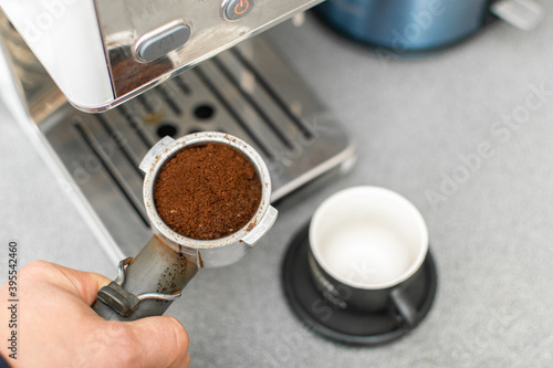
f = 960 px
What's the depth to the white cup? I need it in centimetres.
roughly 65.2 centimeters
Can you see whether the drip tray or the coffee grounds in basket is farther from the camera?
the drip tray
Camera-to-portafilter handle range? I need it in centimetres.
roughly 51.9 centimeters
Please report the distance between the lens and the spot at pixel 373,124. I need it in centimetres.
roughly 73.1 centimeters
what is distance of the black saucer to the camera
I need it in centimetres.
roughly 63.0 centimeters
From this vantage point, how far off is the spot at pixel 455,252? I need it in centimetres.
roughly 66.9 centimeters
